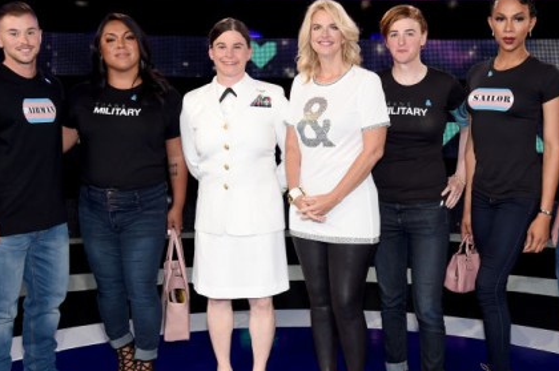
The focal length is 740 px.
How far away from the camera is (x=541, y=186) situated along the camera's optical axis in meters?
3.02

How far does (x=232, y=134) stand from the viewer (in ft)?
10.4

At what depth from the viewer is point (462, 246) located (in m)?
3.37

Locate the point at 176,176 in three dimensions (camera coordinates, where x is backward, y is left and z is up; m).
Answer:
(-3.54, 0.49, 0.04)

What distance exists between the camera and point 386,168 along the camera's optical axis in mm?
3214

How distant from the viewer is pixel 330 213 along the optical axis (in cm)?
303

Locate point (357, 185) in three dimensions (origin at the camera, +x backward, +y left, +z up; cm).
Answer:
(-300, -32, 0)

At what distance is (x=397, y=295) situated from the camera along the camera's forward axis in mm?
3405

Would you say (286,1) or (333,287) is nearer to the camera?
(333,287)

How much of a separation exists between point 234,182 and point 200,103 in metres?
0.38

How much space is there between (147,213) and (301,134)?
0.83 m

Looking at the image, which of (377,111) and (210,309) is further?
(210,309)

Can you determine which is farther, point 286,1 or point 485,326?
point 286,1

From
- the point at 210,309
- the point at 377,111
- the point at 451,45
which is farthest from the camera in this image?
the point at 451,45

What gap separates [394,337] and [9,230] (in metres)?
1.80

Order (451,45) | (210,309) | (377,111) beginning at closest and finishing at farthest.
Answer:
(377,111)
(210,309)
(451,45)

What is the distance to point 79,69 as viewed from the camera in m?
9.11

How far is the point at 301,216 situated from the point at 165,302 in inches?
36.1

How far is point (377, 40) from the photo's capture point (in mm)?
9546

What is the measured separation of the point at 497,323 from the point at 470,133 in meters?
0.83

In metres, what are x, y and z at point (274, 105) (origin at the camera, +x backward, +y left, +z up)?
(-3.19, 0.02, 0.34)

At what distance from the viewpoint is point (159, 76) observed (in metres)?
3.41

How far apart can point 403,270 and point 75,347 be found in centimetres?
219
